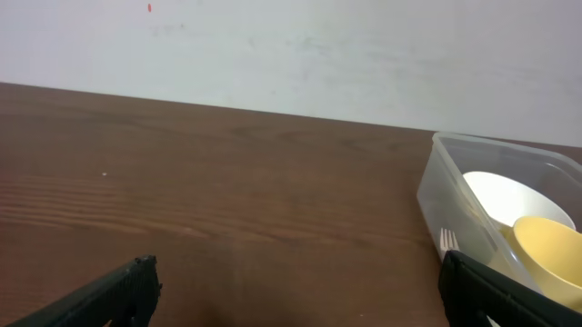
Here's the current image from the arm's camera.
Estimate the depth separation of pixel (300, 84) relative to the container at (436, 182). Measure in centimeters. 22.2
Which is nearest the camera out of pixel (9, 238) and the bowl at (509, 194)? pixel (9, 238)
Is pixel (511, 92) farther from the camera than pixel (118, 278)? Yes.
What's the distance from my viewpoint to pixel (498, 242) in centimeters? 23.1
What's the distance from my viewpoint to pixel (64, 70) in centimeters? 54.0
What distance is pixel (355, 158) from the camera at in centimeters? 50.2
